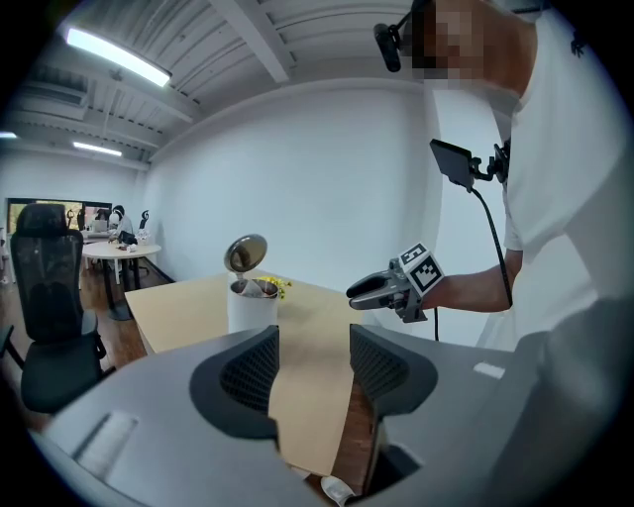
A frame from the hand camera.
1. Where along the depth axis is the teapot at x=250, y=307, counting from the camera, in meters?
0.315 meters
2. Find the depth of point x=332, y=358. Use meters.
0.424 meters
3. Point x=407, y=258 vs point x=267, y=338: how much deeper into the scene is the first, in meters?
0.201 meters
4. camera to point x=198, y=318 distance pls
Use meters.
0.465 meters
